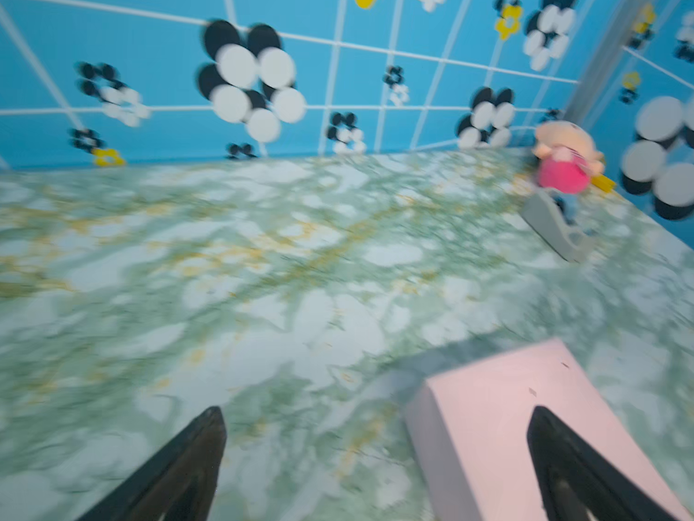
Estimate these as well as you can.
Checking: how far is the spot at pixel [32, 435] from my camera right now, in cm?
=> 27.0
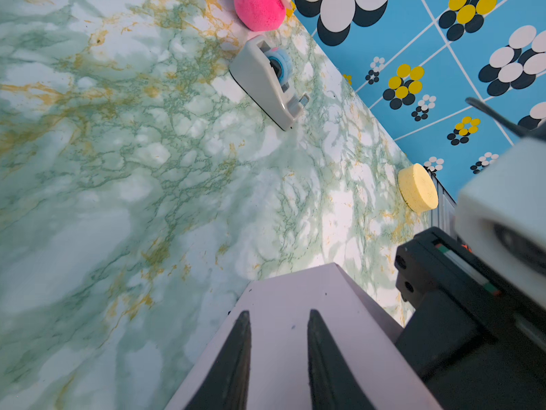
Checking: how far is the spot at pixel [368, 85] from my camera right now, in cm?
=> 55.2
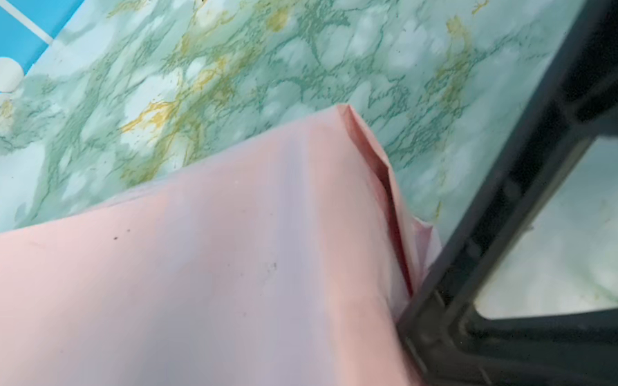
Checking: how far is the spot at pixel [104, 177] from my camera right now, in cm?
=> 26.9
